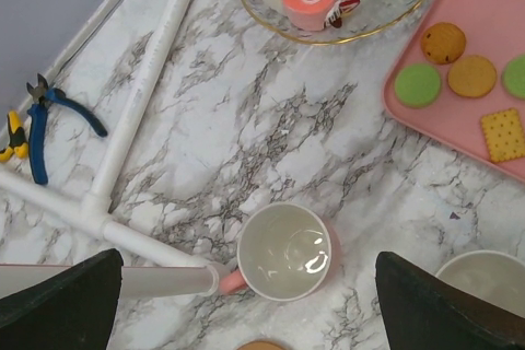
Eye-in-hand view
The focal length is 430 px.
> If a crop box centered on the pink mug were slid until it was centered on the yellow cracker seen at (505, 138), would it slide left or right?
right
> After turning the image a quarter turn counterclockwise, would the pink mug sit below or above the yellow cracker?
below
